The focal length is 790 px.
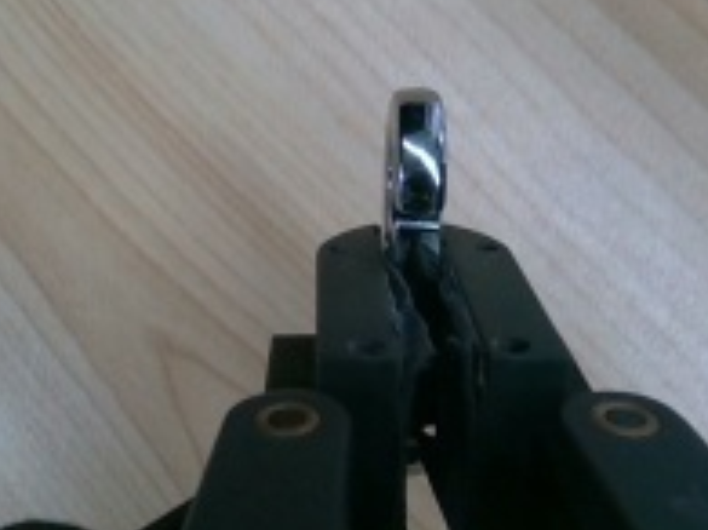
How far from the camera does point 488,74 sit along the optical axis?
15.9 cm

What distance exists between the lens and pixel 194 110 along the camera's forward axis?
6.28 inches

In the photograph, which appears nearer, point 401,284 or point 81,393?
point 401,284

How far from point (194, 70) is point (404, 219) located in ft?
0.257

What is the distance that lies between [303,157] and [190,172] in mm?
23

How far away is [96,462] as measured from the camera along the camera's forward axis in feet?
0.495

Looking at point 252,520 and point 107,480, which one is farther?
point 107,480

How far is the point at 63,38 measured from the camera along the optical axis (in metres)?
0.163

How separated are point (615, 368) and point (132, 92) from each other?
0.110 metres

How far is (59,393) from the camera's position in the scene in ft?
0.501

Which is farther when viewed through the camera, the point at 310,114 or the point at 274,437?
the point at 310,114

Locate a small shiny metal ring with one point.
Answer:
[415, 168]

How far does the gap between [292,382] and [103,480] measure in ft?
0.257

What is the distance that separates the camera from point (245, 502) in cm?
6.2

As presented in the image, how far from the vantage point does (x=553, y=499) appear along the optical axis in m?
0.079

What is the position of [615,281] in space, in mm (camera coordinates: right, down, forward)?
(50, 3, 153)

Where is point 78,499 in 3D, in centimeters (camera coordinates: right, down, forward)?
(-5.3, 4.5, 15.0)

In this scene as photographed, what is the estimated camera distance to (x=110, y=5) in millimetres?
163
